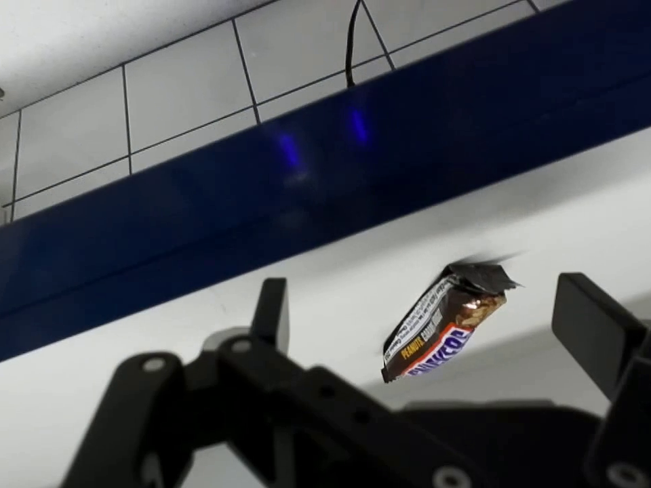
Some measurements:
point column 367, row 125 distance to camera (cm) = 21.4
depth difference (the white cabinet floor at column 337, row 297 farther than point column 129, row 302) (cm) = 3.6
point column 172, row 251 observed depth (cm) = 21.3
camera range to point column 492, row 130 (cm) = 19.8
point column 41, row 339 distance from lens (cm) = 21.2
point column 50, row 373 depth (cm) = 23.3
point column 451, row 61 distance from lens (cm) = 21.6
